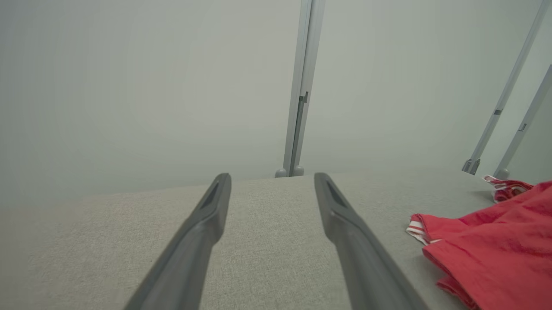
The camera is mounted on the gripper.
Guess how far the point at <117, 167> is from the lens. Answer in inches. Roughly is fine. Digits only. 23
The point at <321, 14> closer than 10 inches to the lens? No
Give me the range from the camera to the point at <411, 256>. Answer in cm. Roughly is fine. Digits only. 25
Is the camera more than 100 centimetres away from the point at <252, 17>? No
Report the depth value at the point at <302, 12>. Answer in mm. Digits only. 568
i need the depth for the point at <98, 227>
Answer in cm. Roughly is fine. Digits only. 27
